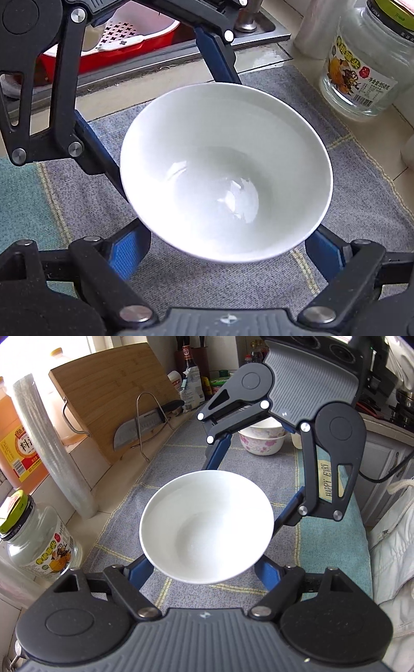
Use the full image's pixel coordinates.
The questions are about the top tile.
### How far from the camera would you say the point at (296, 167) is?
approx. 0.16 metres

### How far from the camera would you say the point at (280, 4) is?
approx. 0.47 metres

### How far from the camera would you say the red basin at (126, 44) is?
approx. 0.32 metres

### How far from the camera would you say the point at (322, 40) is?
approx. 0.37 metres

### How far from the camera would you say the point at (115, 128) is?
approx. 0.28 metres

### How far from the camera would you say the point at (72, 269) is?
approx. 0.09 metres

